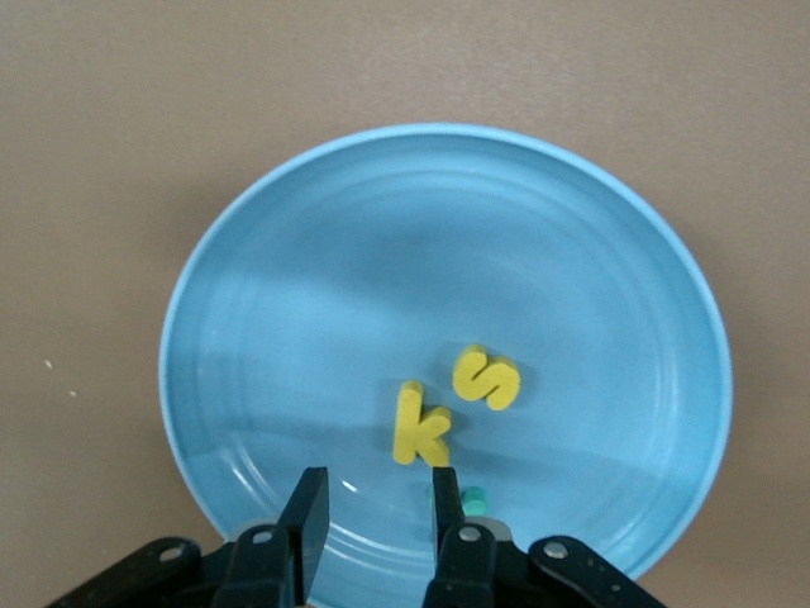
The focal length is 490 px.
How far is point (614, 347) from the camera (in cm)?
17.5
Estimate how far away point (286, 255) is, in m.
0.173
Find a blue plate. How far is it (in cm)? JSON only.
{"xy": [400, 246], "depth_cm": 17.3}
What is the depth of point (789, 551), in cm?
20.3
